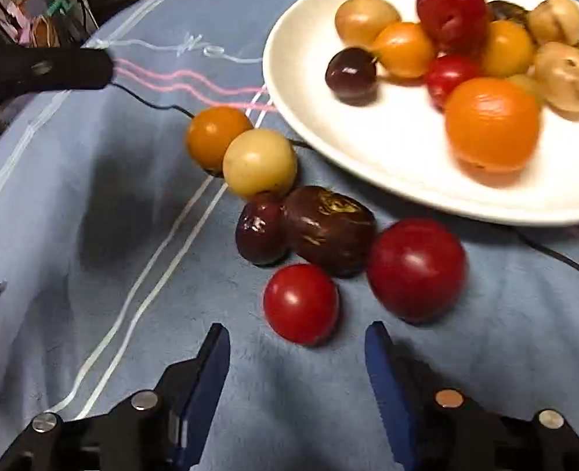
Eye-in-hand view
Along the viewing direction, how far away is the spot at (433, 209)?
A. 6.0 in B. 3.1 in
A. 6.0 in
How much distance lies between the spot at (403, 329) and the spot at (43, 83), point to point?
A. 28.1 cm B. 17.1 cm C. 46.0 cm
B. 17.1 cm
